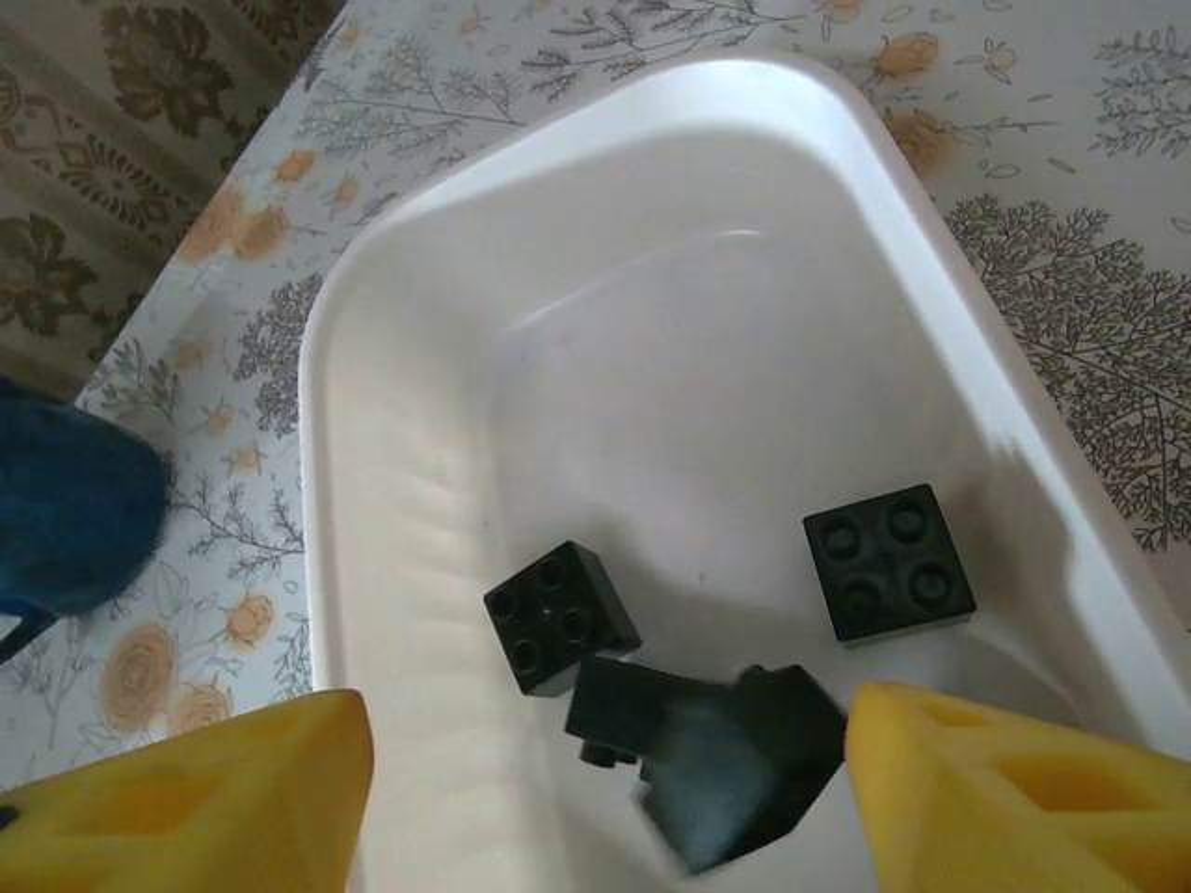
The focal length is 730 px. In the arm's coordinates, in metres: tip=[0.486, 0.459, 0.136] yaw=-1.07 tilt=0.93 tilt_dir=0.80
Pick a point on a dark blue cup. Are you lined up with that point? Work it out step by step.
Dark blue cup: at (66, 523)
Going straight down, the gripper lands at: (726, 743)
Error right in the image ~ -0.240 m
Error up in the image ~ 0.081 m
Image right, in the arm's axes = (cos(yaw), sin(yaw)) = (cos(-1.07), sin(-1.07)) = (0.480, -0.877)
Image up, in the arm's axes = (-sin(yaw), cos(yaw)) = (0.877, 0.480)
Move = error right * image right + error up * image up = -0.240 * (0.480, -0.877) + 0.081 * (0.877, 0.480) = (-0.044, 0.249) m
Target = tip + move = (0.486, 0.459) + (-0.044, 0.249) = (0.442, 0.708) m
Length of the move = sqrt((-0.044)**2 + 0.249**2) = 0.253 m
Lined up (within 0.02 m)? 0.253 >= 0.02, so no
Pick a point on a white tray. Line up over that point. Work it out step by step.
White tray: at (374, 300)
Going straight down, the gripper lands at: (726, 743)
Error right in the image ~ -0.095 m
Error up in the image ~ 0.127 m
Image right, in the arm's axes = (cos(yaw), sin(yaw)) = (cos(-1.07), sin(-1.07)) = (0.480, -0.877)
Image up, in the arm's axes = (-sin(yaw), cos(yaw)) = (0.877, 0.480)
Move = error right * image right + error up * image up = -0.095 * (0.480, -0.877) + 0.127 * (0.877, 0.480) = (0.066, 0.144) m
Target = tip + move = (0.486, 0.459) + (0.066, 0.144) = (0.552, 0.603) m
Length of the move = sqrt(0.066**2 + 0.144**2) = 0.158 m
Lined up before the move (within 0.02 m)? 0.158 >= 0.02, so no
